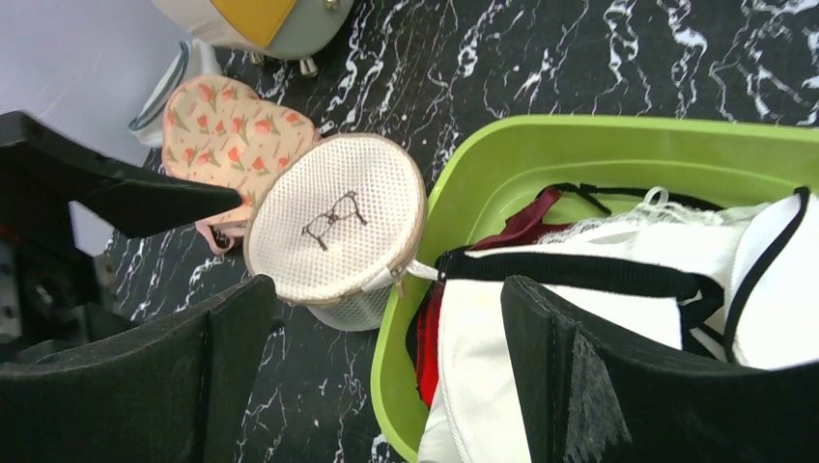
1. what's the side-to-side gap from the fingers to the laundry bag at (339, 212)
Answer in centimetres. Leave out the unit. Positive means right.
-4.7
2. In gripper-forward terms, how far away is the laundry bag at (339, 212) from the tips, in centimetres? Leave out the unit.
15.2
